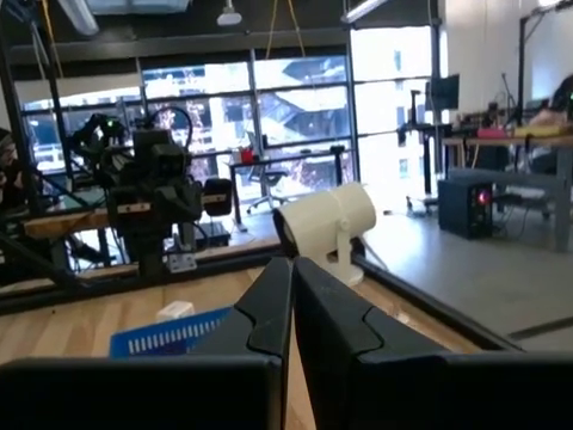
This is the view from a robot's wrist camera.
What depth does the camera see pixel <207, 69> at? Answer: About 406.6 centimeters.
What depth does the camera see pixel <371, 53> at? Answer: About 443.8 centimeters.
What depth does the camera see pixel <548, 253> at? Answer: About 283.1 centimeters.
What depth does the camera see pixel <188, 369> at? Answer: About 3.5 centimeters.
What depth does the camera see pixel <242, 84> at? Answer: About 417.7 centimeters.
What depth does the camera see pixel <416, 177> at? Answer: About 468.3 centimeters.
